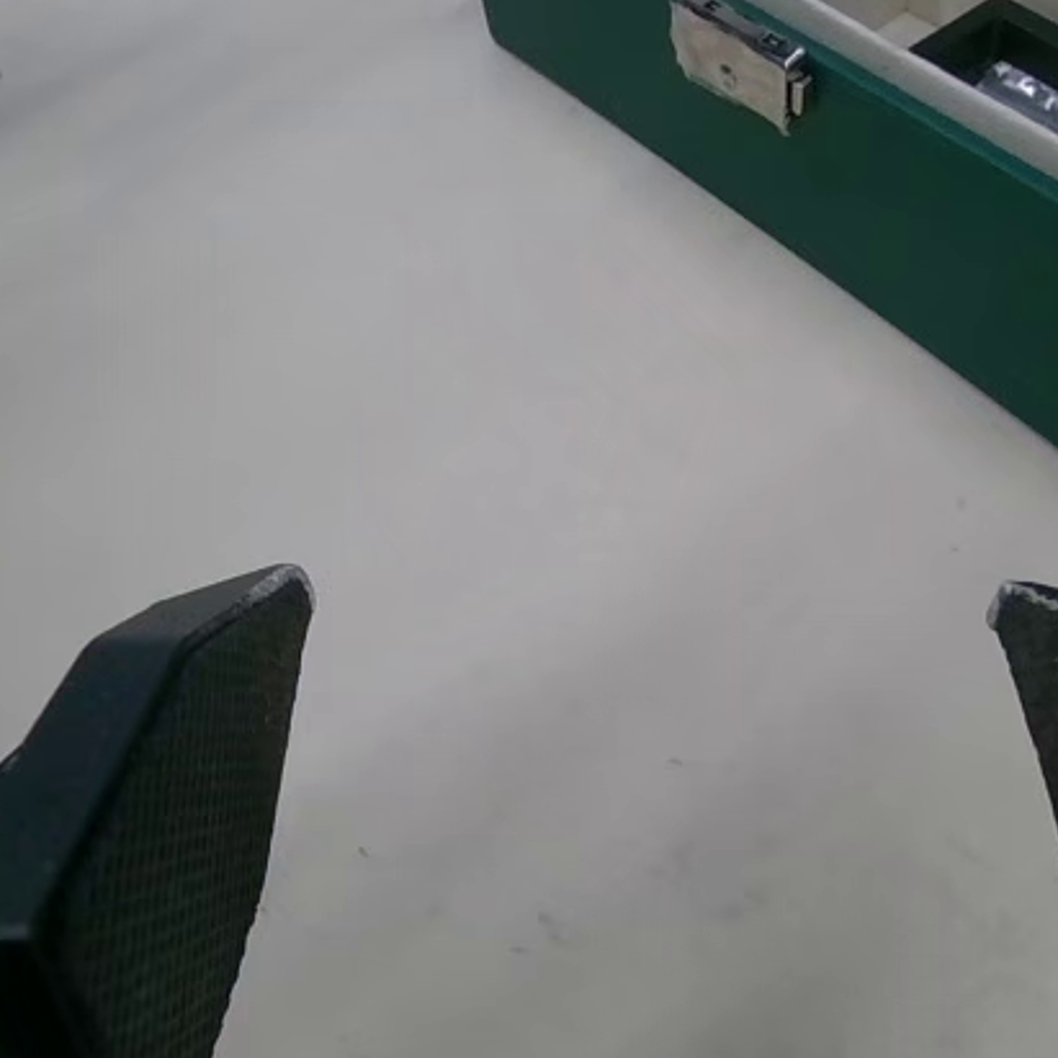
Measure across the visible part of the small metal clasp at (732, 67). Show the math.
True size ≈ 1.7 cm
Edges: (717, 94), (758, 23)
Apparent size = √((758 - 717)² + (94 - 23)²) = 82 px
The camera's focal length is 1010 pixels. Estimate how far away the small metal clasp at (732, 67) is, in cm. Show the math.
Distance from the camera = focal length × true size / apparent size = 1010 × 1.7 / 82 = 20.9 cm
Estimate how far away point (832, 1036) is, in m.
0.156
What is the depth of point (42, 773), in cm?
6.3
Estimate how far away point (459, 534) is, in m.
0.213
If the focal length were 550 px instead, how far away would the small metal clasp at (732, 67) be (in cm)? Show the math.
Distance from the camera = focal length × true size / apparent size = 550 × 1.7 / 82 = 11.4 cm
